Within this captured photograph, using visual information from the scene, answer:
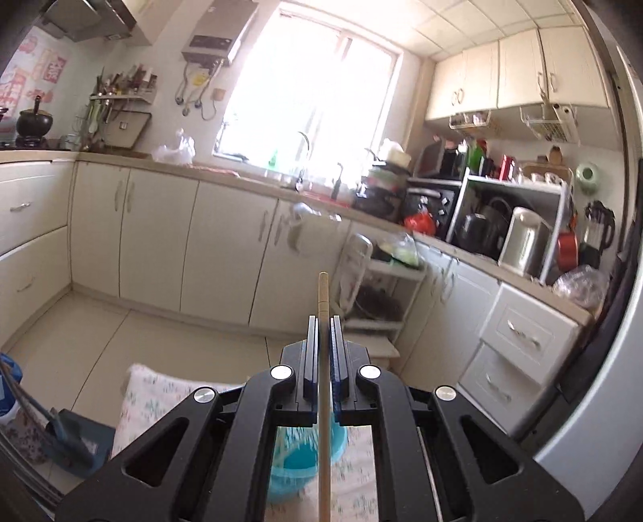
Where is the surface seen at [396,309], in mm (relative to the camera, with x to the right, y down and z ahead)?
(408, 255, 1247)

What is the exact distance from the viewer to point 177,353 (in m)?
0.947

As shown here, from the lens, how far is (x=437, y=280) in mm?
1077

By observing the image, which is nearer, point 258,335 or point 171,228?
point 171,228

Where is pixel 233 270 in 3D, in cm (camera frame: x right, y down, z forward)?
(-40.9, 4.2, 113.2)

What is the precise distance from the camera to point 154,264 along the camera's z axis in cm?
101.2

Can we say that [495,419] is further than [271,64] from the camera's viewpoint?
No

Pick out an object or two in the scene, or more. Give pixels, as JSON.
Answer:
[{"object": "bin", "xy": [305, 453]}, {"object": "chopstick", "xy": [322, 297]}]

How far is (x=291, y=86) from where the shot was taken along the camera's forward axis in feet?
4.666

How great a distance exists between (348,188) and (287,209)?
0.787 m

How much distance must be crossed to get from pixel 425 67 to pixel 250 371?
2.517 meters

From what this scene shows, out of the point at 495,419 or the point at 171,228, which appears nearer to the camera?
the point at 495,419

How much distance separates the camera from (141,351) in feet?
2.768

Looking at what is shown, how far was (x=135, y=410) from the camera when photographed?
26.0 centimetres

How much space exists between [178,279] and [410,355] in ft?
3.998

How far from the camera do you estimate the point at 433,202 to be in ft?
4.612

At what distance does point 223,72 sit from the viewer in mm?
1205

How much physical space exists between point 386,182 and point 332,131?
57.2 centimetres
